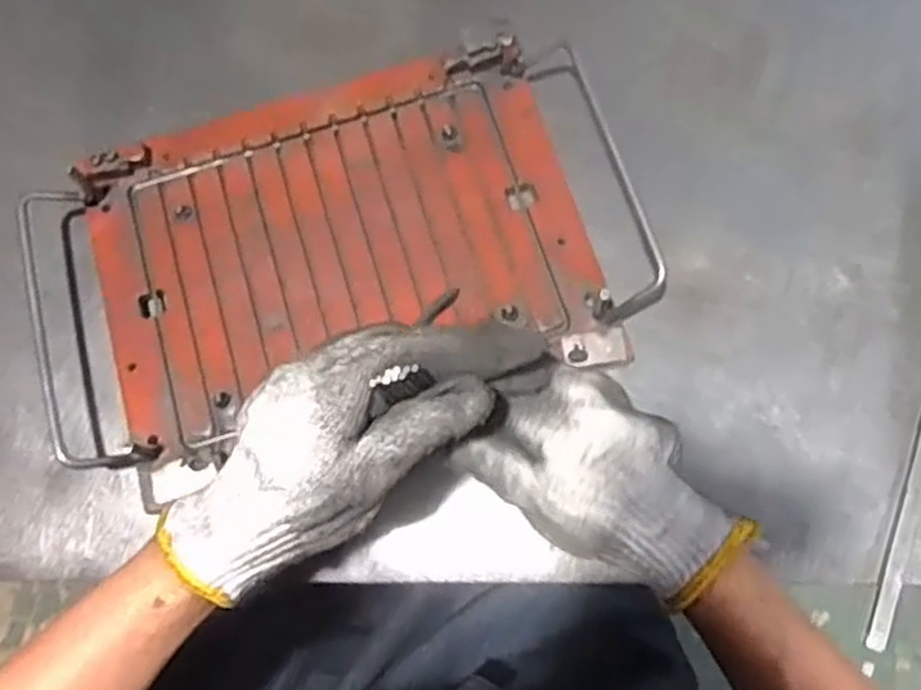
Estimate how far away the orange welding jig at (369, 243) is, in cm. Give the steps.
Opposite edges: (104, 305), (631, 181)
Physical size ~ 34.2 cm
Size in pixels = sqrt((631 - 104)**2 + (305 - 181)**2) = 541 px
Focal length ~ 840 px
Depth = focal length * physical size / size in pixels = 840 * 34.2 / 541 = 53.1 cm
